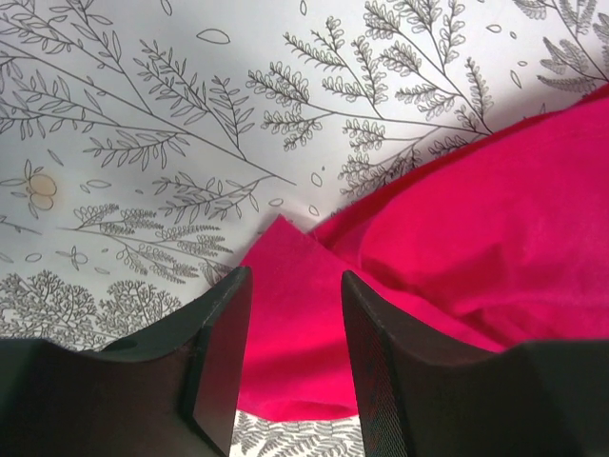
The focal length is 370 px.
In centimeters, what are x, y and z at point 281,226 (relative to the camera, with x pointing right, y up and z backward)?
(-0.7, 0.3, -17.2)

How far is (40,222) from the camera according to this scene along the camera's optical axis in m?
0.160

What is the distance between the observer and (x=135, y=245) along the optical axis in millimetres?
171

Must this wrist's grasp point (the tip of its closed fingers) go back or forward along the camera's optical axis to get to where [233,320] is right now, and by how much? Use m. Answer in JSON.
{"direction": "back", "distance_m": 0.039}

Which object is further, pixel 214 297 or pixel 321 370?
pixel 321 370

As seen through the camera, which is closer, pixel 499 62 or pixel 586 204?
pixel 499 62

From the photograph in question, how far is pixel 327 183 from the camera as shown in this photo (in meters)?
0.168

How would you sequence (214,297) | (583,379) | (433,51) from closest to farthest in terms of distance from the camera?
1. (583,379)
2. (214,297)
3. (433,51)

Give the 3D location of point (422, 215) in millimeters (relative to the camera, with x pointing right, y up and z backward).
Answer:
(58, 7, -171)

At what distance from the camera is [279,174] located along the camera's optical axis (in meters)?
0.163

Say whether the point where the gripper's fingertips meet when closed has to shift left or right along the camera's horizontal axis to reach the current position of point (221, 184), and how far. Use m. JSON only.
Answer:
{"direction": "left", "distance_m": 0.031}

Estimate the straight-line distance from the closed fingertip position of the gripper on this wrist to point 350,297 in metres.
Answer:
0.036

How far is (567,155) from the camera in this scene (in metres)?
0.166

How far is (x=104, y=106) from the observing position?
0.463 ft

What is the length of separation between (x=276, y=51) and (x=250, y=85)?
0.051ft

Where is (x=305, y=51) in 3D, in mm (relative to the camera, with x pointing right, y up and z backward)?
(3, 68, -141)

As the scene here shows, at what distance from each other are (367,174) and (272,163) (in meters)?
0.043

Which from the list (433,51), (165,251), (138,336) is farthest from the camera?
(165,251)

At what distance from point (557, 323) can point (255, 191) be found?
0.189 meters

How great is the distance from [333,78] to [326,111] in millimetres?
13

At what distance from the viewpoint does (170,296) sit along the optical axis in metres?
0.187

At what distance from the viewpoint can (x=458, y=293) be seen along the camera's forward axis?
0.191 metres

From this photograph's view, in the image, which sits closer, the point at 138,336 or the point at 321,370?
the point at 138,336

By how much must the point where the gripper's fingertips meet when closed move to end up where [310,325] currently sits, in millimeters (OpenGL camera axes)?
(8, -28, -36)

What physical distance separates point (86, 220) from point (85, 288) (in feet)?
0.124

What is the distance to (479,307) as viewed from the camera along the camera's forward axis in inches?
7.62

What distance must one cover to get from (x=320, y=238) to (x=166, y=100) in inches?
3.46
